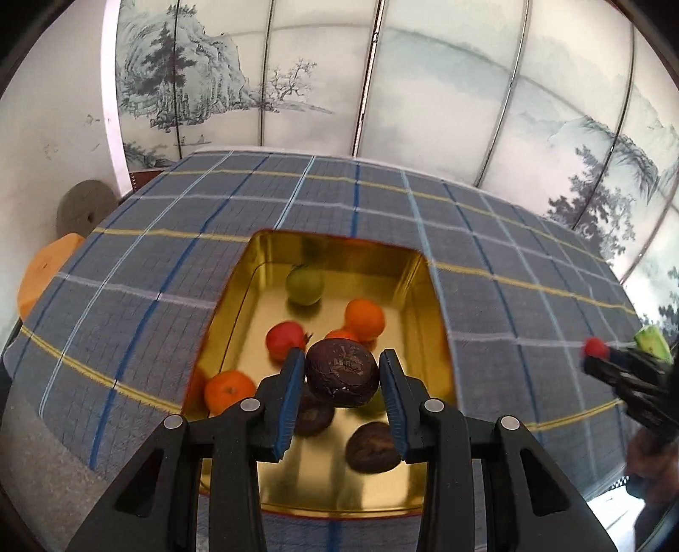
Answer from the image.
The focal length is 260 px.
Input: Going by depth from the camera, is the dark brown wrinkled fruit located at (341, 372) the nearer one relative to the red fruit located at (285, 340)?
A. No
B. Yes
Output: B
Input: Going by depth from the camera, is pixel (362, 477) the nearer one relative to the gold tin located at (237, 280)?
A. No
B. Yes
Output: B
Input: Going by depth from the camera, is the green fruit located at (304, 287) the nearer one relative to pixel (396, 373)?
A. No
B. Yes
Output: A
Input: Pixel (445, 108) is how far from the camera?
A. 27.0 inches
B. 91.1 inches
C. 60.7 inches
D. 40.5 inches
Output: A
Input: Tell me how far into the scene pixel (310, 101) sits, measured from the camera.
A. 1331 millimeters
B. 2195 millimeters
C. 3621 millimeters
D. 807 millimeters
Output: D
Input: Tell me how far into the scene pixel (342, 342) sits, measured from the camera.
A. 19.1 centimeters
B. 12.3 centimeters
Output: B
